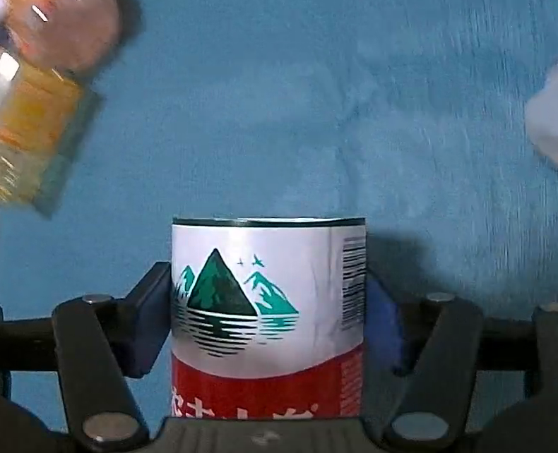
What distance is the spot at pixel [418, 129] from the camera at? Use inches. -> 8.4
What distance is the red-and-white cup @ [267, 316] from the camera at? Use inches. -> 4.7
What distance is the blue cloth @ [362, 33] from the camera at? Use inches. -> 8.8
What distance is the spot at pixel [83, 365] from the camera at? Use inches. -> 3.0
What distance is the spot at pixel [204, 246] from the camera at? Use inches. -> 4.8
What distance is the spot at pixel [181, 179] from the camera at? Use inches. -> 10.1
